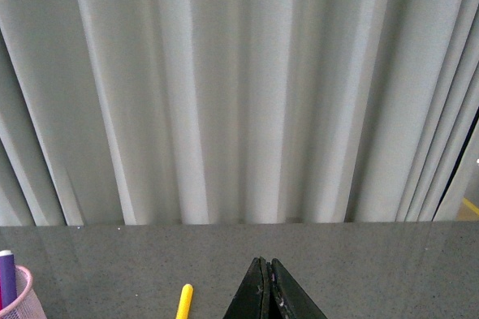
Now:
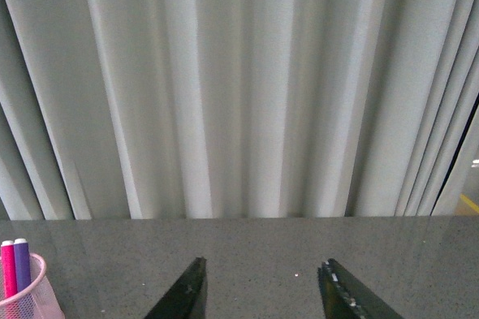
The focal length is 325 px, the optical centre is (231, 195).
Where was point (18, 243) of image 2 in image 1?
[3, 256]
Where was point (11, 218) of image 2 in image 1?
[1, 224]
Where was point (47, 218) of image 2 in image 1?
[38, 224]
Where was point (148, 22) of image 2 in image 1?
[141, 21]
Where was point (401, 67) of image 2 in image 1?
[403, 69]
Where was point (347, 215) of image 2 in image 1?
[347, 221]
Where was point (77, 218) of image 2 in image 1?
[69, 224]
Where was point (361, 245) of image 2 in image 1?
[362, 252]
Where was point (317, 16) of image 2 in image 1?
[316, 16]
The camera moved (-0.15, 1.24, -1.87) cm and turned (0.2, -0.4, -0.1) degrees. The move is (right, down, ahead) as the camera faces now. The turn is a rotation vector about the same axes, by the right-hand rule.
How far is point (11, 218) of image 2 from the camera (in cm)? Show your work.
Match in image 1: (1, 224)
Lens distortion: small
With the camera's turn undone = (1, 224) rotated by (-0.2, 0.4, 0.1) degrees = (4, 225)
Disparity in x = 4 − 11 = -7 px, too small to triangulate
Depth by eye ≈ 66.5 cm
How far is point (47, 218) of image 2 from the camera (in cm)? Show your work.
Match in image 1: (38, 224)
Lens distortion: small
With the camera's turn undone = (38, 224) rotated by (-0.2, 0.4, 0.1) degrees = (41, 225)
Disparity in y = 225 − 218 = 7 px, too small to triangulate
Depth by eye ≈ 66.2 cm
